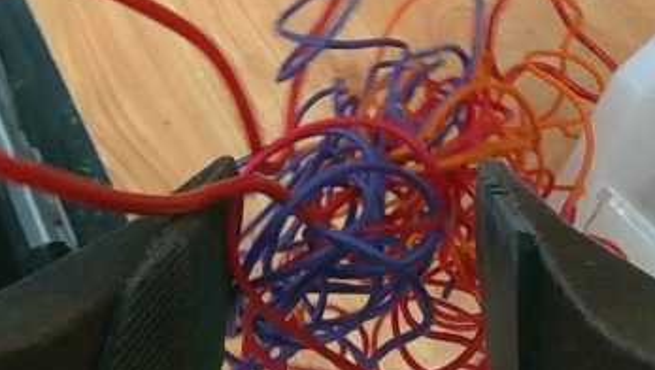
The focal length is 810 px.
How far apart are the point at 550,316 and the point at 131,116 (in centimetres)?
32.2

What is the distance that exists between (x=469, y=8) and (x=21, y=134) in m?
0.245

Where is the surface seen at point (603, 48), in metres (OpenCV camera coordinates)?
(0.103, -0.051, 0.293)

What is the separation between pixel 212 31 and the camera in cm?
37.3

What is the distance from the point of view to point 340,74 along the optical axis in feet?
1.111

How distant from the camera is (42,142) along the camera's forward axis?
426 millimetres

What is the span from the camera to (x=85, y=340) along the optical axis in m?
0.077

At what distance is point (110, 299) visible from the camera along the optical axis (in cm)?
8.8

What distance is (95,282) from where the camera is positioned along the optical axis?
0.307 feet

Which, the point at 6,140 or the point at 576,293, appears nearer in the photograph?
the point at 576,293

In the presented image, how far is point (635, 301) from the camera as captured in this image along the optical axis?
0.274 ft

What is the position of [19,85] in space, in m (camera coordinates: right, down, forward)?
(-0.162, -0.053, 0.439)

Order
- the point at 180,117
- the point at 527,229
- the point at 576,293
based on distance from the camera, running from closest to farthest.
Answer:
1. the point at 576,293
2. the point at 527,229
3. the point at 180,117

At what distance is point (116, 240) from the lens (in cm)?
10.8

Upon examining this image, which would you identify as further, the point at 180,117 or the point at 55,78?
the point at 55,78

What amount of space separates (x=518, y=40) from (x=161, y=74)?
167mm

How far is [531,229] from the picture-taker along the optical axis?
10.6 centimetres

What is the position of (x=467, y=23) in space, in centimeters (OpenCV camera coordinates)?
(5.7, -6.5, 31.9)

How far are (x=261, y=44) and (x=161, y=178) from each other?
2.88 inches

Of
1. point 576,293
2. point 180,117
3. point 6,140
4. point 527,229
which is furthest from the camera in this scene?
point 6,140

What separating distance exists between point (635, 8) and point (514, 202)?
20.5cm

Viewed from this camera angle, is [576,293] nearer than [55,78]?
Yes

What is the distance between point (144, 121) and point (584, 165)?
0.709 ft
